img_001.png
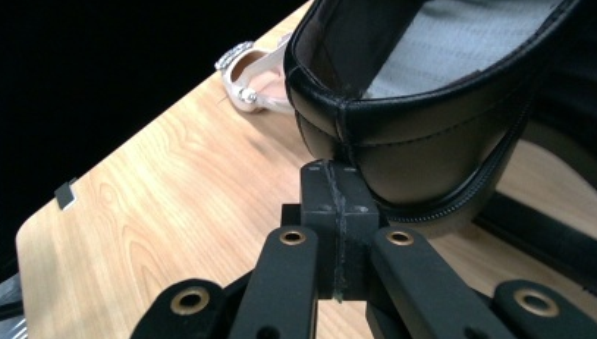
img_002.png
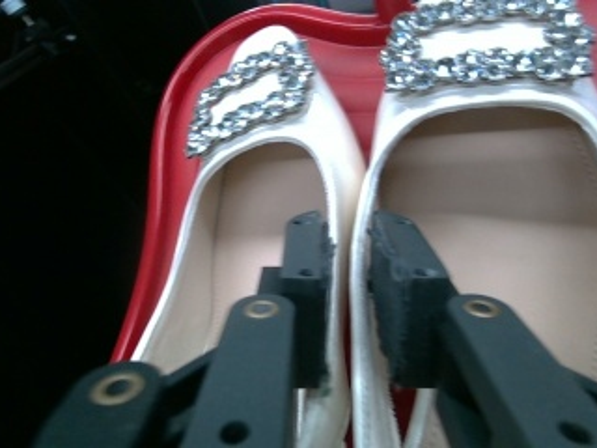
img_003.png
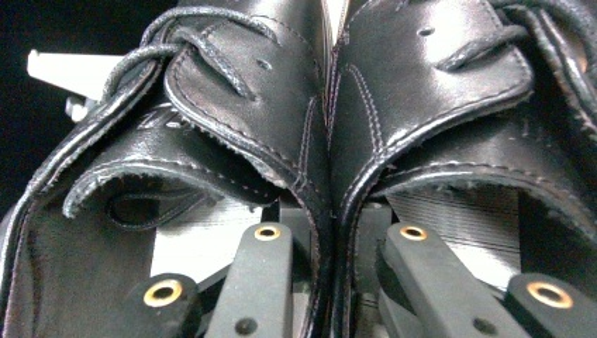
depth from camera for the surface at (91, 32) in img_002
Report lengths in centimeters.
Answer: 101 cm.
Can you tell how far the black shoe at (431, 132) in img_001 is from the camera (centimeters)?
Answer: 9 cm.
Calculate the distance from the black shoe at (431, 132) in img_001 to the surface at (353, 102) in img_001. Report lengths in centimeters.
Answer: 2 cm.
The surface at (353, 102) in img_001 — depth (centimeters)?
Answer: 9 cm.
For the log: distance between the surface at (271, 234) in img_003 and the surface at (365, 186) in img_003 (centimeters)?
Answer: 3 cm.
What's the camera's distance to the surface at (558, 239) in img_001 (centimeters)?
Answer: 21 cm.
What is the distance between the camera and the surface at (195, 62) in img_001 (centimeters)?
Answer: 104 cm.
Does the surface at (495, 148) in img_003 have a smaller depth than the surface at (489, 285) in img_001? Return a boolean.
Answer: True
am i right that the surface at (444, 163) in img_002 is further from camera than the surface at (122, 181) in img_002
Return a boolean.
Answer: False
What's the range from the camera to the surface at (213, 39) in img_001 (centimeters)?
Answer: 104 cm.
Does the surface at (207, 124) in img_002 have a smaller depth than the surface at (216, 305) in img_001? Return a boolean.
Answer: False
